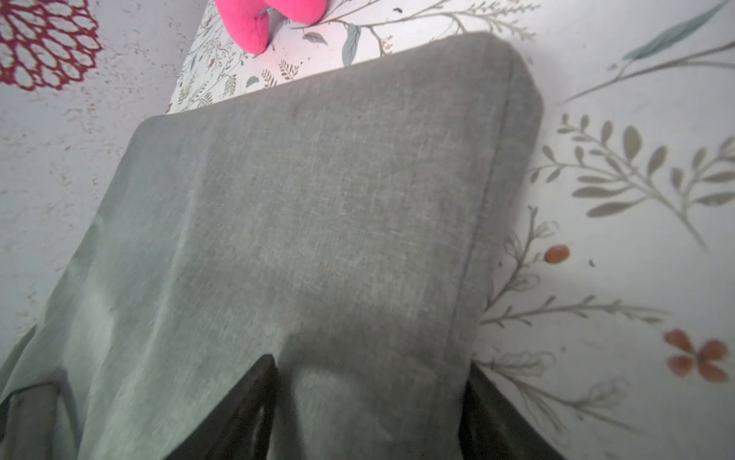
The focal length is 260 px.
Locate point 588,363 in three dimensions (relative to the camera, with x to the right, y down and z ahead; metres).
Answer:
(0.071, 0.040, 0.081)

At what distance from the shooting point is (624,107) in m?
0.092

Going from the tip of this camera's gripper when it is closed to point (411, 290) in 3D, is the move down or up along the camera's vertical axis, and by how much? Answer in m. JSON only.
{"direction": "up", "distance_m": 0.032}

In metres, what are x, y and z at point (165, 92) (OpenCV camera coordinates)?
(-0.327, -0.205, 0.422)

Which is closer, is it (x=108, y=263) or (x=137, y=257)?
(x=137, y=257)

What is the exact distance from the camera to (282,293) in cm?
10.7

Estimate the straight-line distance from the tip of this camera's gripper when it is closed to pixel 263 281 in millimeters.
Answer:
57

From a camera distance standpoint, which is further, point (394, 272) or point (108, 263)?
point (108, 263)

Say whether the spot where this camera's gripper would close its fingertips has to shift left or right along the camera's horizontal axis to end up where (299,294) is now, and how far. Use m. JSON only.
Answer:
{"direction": "left", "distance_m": 0.027}

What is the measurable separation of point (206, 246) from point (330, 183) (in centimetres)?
8.5

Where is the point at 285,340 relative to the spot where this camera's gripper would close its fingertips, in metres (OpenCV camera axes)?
(-0.031, -0.010, 0.005)

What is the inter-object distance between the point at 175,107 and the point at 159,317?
0.339 meters

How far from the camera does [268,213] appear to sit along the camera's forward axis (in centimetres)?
12.5

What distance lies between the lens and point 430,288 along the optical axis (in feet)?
0.265

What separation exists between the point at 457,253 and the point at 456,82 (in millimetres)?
57

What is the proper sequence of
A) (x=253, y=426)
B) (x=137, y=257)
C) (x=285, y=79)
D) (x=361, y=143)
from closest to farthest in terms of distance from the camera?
1. (x=253, y=426)
2. (x=361, y=143)
3. (x=137, y=257)
4. (x=285, y=79)

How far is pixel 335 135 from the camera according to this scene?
0.377ft

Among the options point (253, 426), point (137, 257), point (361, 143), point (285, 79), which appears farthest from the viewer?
point (285, 79)

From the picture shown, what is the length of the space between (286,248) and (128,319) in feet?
0.470

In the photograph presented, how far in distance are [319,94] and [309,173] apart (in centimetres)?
4.1

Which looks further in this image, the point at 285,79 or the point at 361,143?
the point at 285,79

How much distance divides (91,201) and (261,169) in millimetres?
422

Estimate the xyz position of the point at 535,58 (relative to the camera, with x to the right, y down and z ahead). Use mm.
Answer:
(76, -70, 114)

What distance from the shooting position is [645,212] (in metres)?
0.083

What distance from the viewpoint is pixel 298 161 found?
4.85 inches

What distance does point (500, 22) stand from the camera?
12.8 cm

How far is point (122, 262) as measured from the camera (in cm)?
20.8
